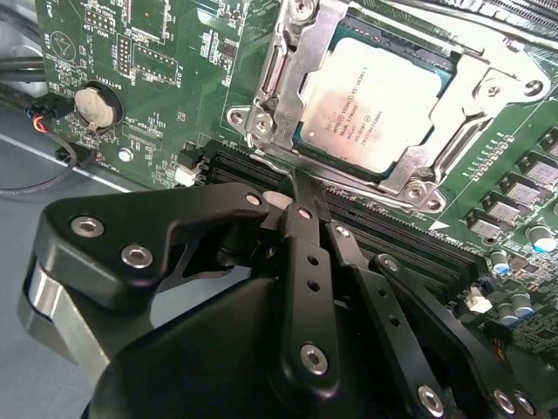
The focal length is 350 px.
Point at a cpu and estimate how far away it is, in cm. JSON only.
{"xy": [377, 104], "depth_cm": 12.6}
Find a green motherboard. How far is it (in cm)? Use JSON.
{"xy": [156, 53], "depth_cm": 14.5}
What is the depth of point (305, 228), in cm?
11.5
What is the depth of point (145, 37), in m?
0.142
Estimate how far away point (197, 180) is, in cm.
16.3
